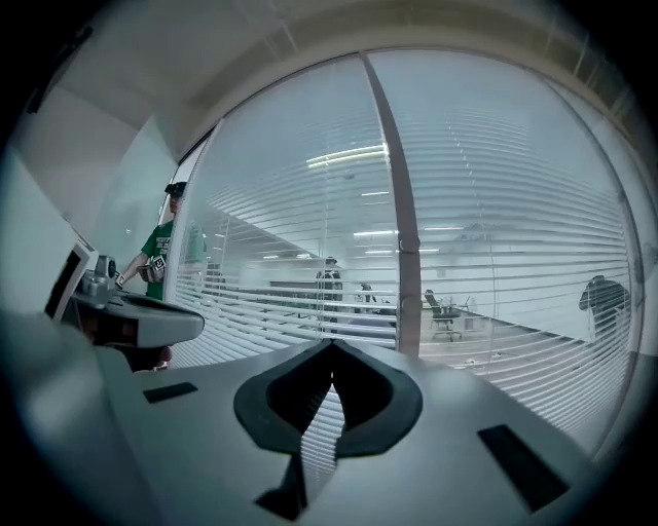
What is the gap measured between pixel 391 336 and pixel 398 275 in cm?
10.7

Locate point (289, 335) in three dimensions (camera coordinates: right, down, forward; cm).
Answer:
(-8.7, 16.2, 31.1)

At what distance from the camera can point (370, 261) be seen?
0.920 ft

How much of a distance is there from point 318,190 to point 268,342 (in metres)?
0.376

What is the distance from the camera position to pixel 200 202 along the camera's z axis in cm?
56.1

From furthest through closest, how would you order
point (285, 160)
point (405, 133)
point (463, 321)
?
point (285, 160)
point (405, 133)
point (463, 321)

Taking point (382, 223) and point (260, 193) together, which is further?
point (260, 193)

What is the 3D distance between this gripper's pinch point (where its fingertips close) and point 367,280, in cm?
18.7

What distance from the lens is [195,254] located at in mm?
500

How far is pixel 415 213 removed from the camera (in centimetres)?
25.9

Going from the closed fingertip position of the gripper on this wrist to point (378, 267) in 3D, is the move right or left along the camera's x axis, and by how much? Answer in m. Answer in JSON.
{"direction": "right", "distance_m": 0.095}

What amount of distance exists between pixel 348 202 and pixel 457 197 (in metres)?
0.220

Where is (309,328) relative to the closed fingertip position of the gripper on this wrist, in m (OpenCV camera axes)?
(-0.034, 0.084, 0.193)

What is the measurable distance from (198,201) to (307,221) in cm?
63.8

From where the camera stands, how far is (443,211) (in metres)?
0.244

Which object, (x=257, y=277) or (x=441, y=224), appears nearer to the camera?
(x=441, y=224)

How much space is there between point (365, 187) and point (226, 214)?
0.454 m

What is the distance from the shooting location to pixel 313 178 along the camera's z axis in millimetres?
360

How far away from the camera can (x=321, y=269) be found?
0.313 m

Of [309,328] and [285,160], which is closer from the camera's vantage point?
[309,328]

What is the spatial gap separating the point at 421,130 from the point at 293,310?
518mm

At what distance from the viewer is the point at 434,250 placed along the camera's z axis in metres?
0.242

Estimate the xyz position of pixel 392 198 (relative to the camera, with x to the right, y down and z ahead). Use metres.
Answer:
(0.122, -0.122, 0.281)

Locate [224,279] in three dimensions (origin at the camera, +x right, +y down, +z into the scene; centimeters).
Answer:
(-31.5, 5.7, 41.1)

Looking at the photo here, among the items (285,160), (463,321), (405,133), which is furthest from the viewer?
(285,160)

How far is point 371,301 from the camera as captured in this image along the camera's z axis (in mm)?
269

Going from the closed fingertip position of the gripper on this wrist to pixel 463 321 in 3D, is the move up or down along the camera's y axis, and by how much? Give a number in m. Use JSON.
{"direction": "down", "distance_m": 0.050}
